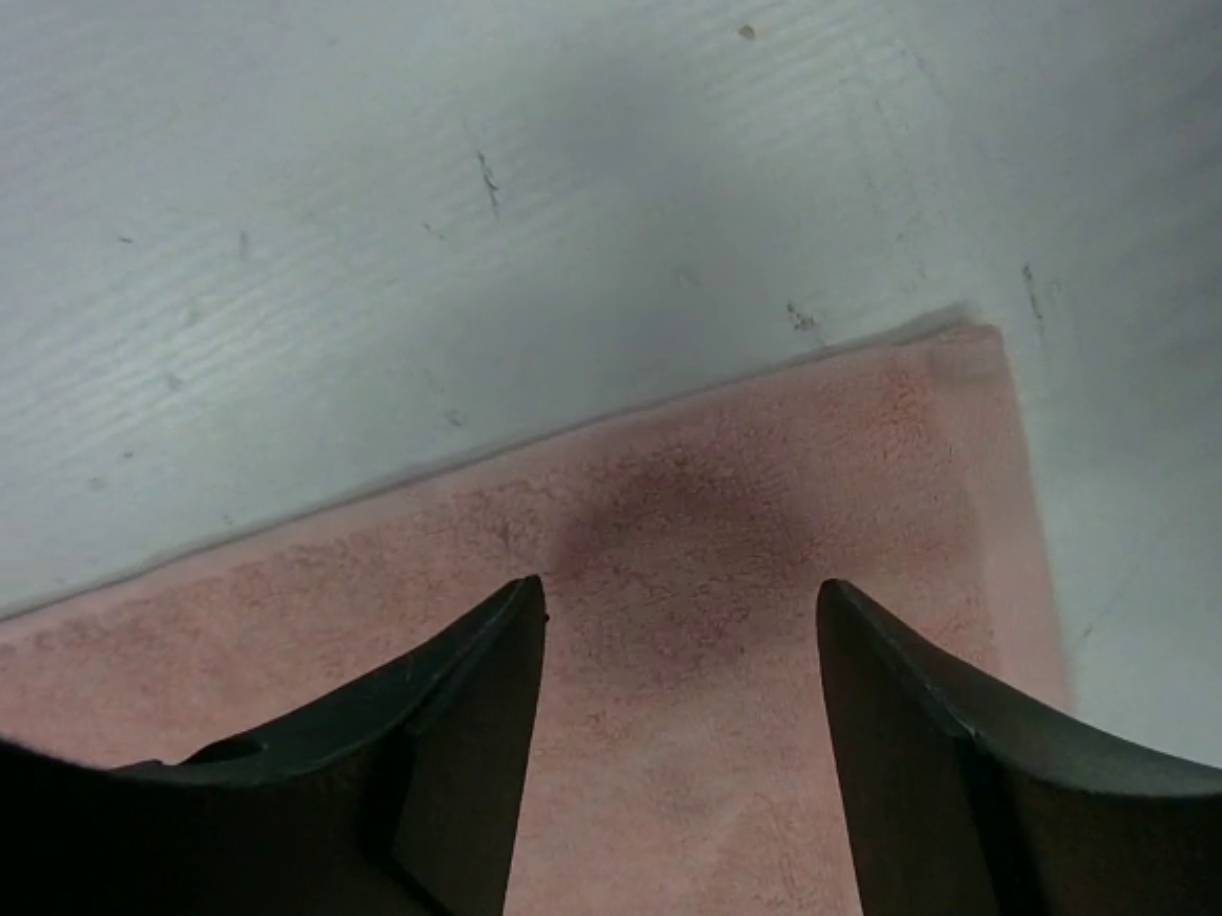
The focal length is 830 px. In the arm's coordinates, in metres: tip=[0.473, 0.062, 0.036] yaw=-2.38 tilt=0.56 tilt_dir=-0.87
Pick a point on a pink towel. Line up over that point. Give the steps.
Pink towel: at (682, 529)
Spot straight below the gripper: (677, 559)
Gap right in the picture ≈ 0.001 m
Gap up in the picture ≈ 0.007 m
Picture right, in the arm's axes = (cos(yaw), sin(yaw)) = (cos(-2.38), sin(-2.38)) = (-0.724, -0.690)
Picture up, in the arm's axes = (-sin(yaw), cos(yaw)) = (0.690, -0.724)
Move = gap right × picture right + gap up × picture up = 0.001 × (-0.724, -0.690) + 0.007 × (0.690, -0.724) = (0.004, -0.006) m
New position = tip + move = (0.473, 0.062) + (0.004, -0.006) = (0.477, 0.056) m
Length of the move = √(0.004² + (-0.006)²) = 0.007 m
Lined up already (within 0.02 m)? 0.007 < 0.02, so yes
